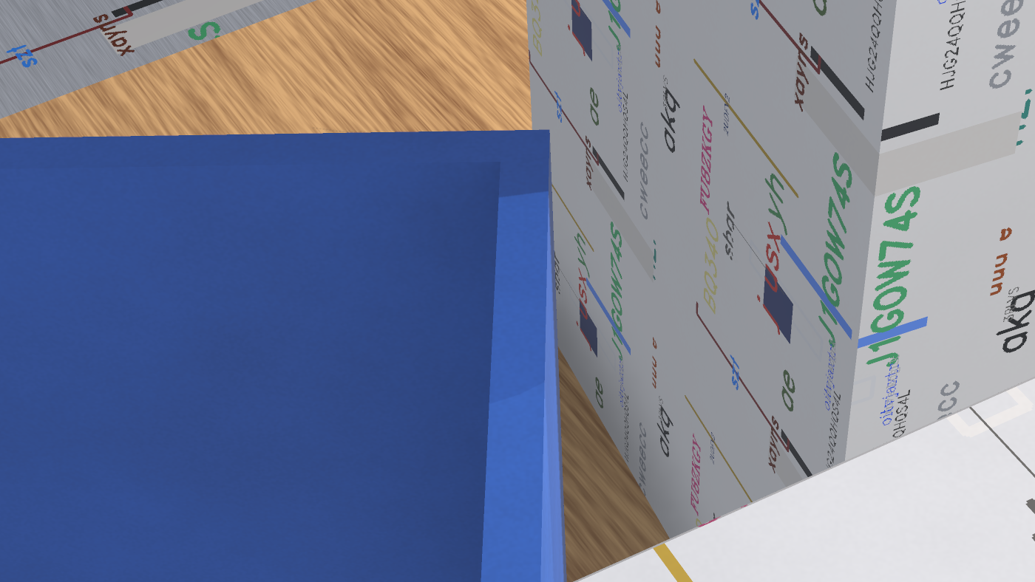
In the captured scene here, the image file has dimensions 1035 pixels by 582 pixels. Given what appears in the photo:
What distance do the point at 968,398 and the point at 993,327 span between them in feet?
0.054

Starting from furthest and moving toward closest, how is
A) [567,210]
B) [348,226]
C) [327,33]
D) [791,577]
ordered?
[327,33], [567,210], [348,226], [791,577]

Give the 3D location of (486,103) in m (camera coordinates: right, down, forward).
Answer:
(-0.009, -0.053, 0.574)

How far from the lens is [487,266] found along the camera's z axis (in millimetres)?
310

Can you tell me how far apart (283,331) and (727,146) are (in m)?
0.086

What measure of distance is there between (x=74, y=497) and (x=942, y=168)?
0.523 ft

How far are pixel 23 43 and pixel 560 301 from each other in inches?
47.55

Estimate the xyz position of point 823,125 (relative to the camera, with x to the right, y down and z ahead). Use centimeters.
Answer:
(4.7, -2.6, 31.0)

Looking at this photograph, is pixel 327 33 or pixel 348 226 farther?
pixel 327 33

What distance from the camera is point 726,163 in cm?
35.5

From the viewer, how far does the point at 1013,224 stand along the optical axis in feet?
1.041

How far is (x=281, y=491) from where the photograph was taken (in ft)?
1.145

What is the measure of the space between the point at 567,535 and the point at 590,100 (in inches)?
4.12

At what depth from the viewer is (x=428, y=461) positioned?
34.3 centimetres

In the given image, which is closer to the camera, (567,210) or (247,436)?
(247,436)

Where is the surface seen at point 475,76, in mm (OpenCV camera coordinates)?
(-12, -62, 583)

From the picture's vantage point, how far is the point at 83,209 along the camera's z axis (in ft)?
0.996

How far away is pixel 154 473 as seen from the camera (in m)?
0.346

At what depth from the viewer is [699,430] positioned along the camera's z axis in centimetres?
41.3

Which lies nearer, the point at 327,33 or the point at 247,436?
the point at 247,436

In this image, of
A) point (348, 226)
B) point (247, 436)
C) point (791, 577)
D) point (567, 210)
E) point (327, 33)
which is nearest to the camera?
point (791, 577)

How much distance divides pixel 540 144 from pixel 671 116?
0.082 metres

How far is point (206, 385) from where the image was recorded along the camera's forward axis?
0.331 meters
